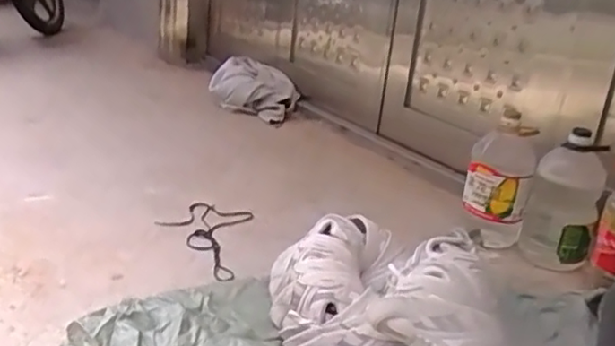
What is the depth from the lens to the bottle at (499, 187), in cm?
153.6
